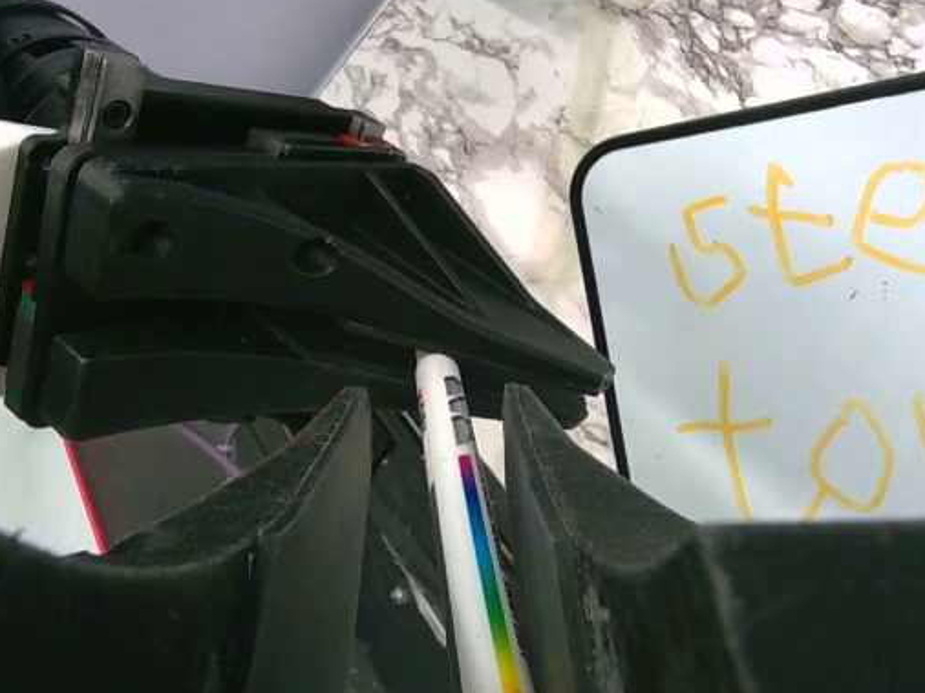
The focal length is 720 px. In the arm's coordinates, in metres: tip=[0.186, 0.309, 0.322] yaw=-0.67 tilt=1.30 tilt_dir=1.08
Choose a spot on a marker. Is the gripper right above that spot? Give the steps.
Marker: at (446, 412)
Going straight down, the gripper lands at: (453, 406)
Gap right in the picture ~ 0.000 m
Gap up in the picture ~ -0.001 m
Picture right, in the arm's axes = (cos(yaw), sin(yaw)) = (cos(-0.67), sin(-0.67)) = (0.784, -0.621)
Picture up, in the arm's axes = (-sin(yaw), cos(yaw)) = (0.621, 0.784)
Move = gap right * picture right + gap up * picture up = 0.000 * (0.784, -0.621) + (-0.001) * (0.621, 0.784) = (-0.001, -0.001) m
Target = tip + move = (0.186, 0.309) + (-0.001, -0.001) = (0.185, 0.308) m
Distance to move = sqrt((-0.001)**2 + (-0.001)**2) = 0.001 m
Lined up (within 0.02 m)? 0.001 < 0.02, so yes
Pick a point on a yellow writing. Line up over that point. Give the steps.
Yellow writing: at (702, 245)
Going straight down, the gripper lands at: (453, 406)
Gap right in the picture ~ 0.025 m
Gap up in the picture ~ 0.090 m
Picture right, in the arm's axes = (cos(yaw), sin(yaw)) = (cos(-0.67), sin(-0.67)) = (0.784, -0.621)
Picture up, in the arm's axes = (-sin(yaw), cos(yaw)) = (0.621, 0.784)
Move = gap right * picture right + gap up * picture up = 0.025 * (0.784, -0.621) + 0.090 * (0.621, 0.784) = (0.075, 0.055) m
Target = tip + move = (0.186, 0.309) + (0.075, 0.055) = (0.261, 0.364) m
Distance to move = sqrt(0.075**2 + 0.055**2) = 0.093 m
Lined up to begin with (within 0.02 m)? 0.093 >= 0.02, so no
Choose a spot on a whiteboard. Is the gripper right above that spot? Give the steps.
Whiteboard: at (816, 273)
Going straight down, the gripper lands at: (453, 406)
Gap right in the picture ~ 0.064 m
Gap up in the picture ~ 0.072 m
Picture right, in the arm's axes = (cos(yaw), sin(yaw)) = (cos(-0.67), sin(-0.67)) = (0.784, -0.621)
Picture up, in the arm's axes = (-sin(yaw), cos(yaw)) = (0.621, 0.784)
Move = gap right * picture right + gap up * picture up = 0.064 * (0.784, -0.621) + 0.072 * (0.621, 0.784) = (0.095, 0.017) m
Target = tip + move = (0.186, 0.309) + (0.095, 0.017) = (0.281, 0.326) m
Distance to move = sqrt(0.095**2 + 0.017**2) = 0.097 m
Lined up (within 0.02 m)? 0.097 >= 0.02, so no
